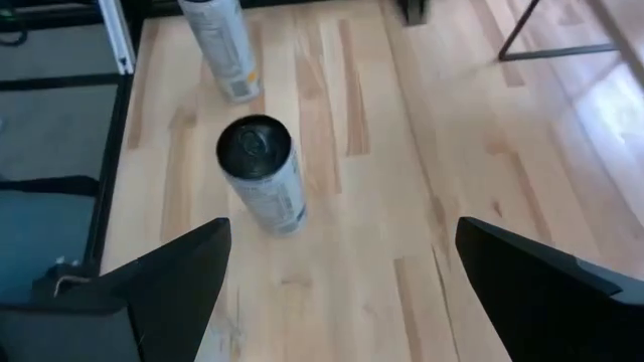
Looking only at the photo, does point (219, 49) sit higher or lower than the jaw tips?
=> Point (219, 49) is higher in the photo.
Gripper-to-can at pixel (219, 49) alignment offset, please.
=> Correction is 12.0 cm to the left and 6.2 cm up.
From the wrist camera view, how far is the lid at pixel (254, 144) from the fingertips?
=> Close to 14.7 cm.
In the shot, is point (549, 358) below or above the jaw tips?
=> Point (549, 358) appears below the jaw tips in the shot.
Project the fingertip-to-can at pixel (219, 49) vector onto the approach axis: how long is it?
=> 28.5 cm.
